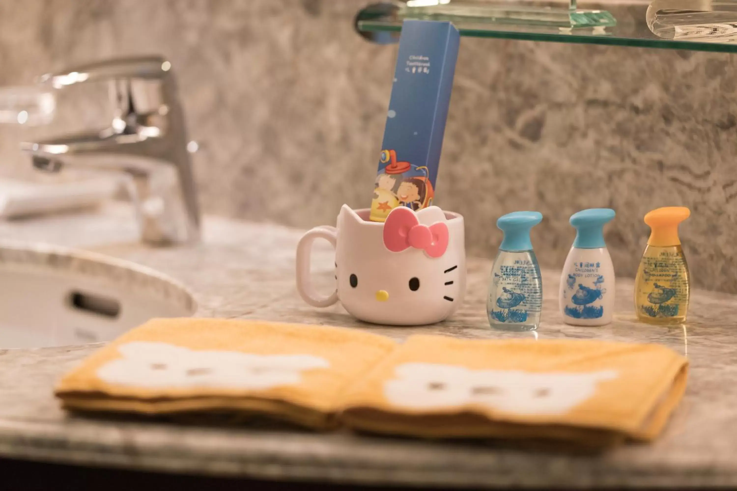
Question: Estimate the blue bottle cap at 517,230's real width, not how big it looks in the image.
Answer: 2.8 centimeters.

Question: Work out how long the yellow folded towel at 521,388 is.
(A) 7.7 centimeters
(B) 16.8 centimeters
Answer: B

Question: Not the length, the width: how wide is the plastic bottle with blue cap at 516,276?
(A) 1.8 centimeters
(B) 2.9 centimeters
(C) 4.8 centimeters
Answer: B

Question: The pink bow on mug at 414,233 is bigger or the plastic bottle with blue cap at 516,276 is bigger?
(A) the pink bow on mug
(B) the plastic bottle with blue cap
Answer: B

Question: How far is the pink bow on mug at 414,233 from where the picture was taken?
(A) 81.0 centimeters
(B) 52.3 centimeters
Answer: A

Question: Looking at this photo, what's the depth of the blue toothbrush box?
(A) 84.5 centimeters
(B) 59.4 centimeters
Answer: A

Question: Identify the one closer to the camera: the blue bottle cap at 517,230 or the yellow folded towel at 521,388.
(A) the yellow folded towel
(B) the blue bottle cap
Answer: A

